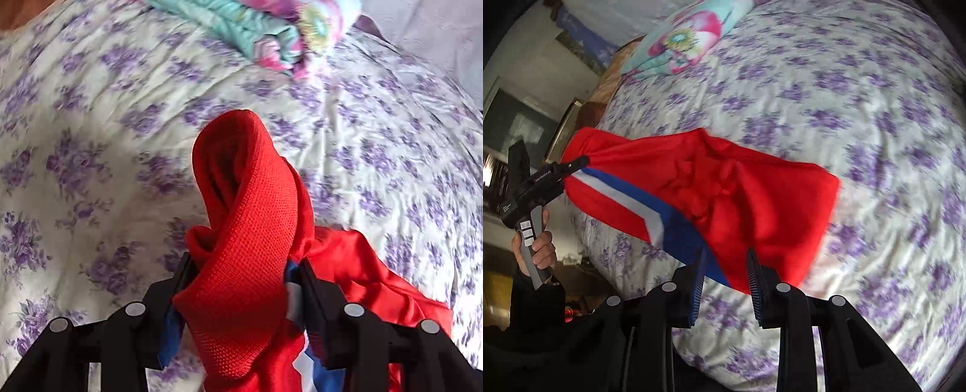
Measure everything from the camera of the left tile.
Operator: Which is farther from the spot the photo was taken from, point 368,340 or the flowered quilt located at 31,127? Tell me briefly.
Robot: The farther one is the flowered quilt located at 31,127.
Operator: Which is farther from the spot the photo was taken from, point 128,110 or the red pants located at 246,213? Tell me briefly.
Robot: The farther one is point 128,110.
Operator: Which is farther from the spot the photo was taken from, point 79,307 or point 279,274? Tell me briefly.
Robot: The farther one is point 79,307.
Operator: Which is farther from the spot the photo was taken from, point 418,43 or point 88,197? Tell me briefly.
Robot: The farther one is point 418,43.
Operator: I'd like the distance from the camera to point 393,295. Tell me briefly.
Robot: Roughly 23.3 centimetres.
